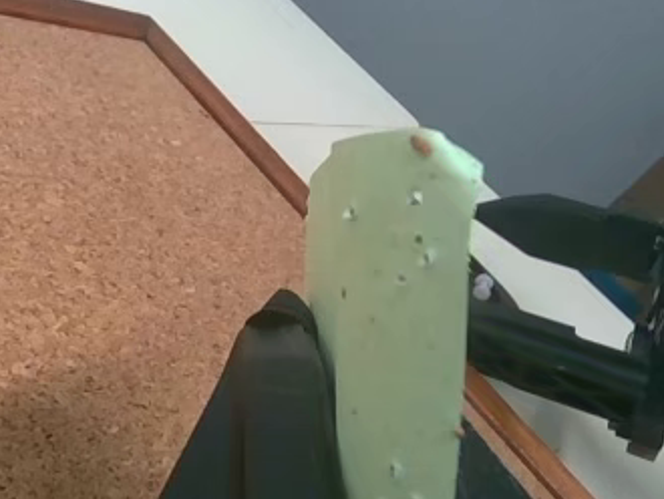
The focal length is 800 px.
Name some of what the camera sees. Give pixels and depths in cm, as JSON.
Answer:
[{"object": "note", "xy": [397, 373], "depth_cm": 6.4}]

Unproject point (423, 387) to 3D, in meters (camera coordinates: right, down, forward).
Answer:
(0.007, 0.011, 0.062)

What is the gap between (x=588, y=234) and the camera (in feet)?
1.060

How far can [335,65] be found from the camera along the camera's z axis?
559mm

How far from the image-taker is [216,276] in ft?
0.715

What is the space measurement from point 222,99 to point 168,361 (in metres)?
0.163

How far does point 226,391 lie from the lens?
0.075 metres

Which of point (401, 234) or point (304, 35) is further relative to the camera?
point (304, 35)

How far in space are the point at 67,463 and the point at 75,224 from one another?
0.073m

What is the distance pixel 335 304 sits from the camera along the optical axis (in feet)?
0.239

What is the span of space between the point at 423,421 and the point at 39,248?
0.136 m

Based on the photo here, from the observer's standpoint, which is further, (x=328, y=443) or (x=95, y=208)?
(x=95, y=208)

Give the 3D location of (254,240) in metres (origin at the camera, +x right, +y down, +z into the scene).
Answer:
(-0.025, -0.003, 0.250)

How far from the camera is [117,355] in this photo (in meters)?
0.167

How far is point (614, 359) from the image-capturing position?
0.883 feet

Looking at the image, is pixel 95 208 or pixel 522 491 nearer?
pixel 522 491

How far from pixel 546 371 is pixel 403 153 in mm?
222

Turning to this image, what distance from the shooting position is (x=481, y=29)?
0.767 m
